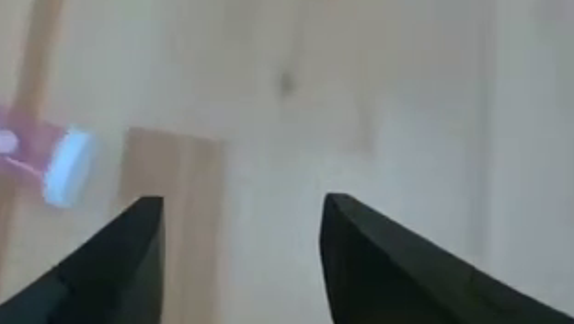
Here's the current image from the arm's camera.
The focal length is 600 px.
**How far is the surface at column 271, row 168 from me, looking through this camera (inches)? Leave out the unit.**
8.3

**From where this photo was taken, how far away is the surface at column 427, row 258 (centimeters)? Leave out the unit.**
8.3

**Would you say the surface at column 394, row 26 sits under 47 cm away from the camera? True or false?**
True

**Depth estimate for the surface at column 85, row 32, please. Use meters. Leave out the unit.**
0.207

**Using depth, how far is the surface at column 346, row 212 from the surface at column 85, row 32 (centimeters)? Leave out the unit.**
14.7

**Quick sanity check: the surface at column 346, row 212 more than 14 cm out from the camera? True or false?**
False

